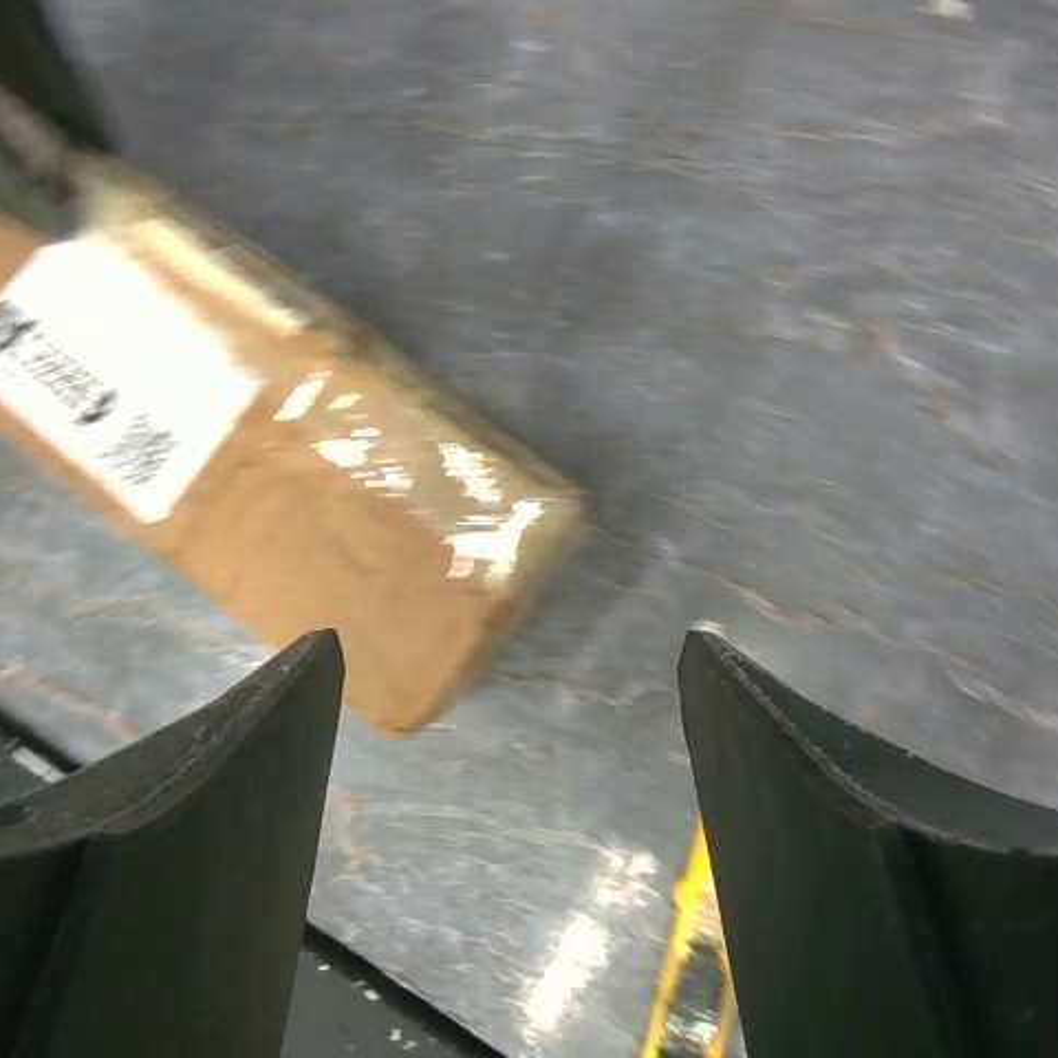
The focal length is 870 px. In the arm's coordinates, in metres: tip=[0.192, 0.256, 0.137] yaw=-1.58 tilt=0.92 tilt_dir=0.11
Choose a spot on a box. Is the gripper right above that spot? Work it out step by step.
Box: at (157, 362)
Going straight down, the gripper lands at: (574, 615)
Offset right in the image ≈ -0.098 m
Offset up in the image ≈ 0.067 m
Image right, in the arm's axes = (cos(yaw), sin(yaw)) = (cos(-1.58), sin(-1.58)) = (-0.009, -1.000)
Image up, in the arm's axes = (-sin(yaw), cos(yaw)) = (1.000, -0.009)
Move = offset right × image right + offset up × image up = -0.098 × (-0.009, -1.000) + 0.067 × (1.000, -0.009) = (0.068, 0.097) m
Goal = tip + move = (0.192, 0.256) + (0.068, 0.097) = (0.260, 0.353) m
Distance to move = √(0.068² + 0.097²) = 0.118 m
Lined up (within 0.02 m)? 0.118 ≥ 0.02, so no
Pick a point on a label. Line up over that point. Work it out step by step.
Label: at (98, 362)
Going straight down, the gripper lands at: (574, 615)
Offset right in the image ≈ -0.115 m
Offset up in the image ≈ 0.068 m
Image right, in the arm's axes = (cos(yaw), sin(yaw)) = (cos(-1.58), sin(-1.58)) = (-0.009, -1.000)
Image up, in the arm's axes = (-sin(yaw), cos(yaw)) = (1.000, -0.009)
Move = offset right × image right + offset up × image up = -0.115 × (-0.009, -1.000) + 0.068 × (1.000, -0.009) = (0.069, 0.114) m
Goal = tip + move = (0.192, 0.256) + (0.069, 0.114) = (0.261, 0.370) m
Distance to move = √(0.069² + 0.114²) = 0.133 m
Lined up before moving (within 0.02 m)? 0.133 ≥ 0.02, so no
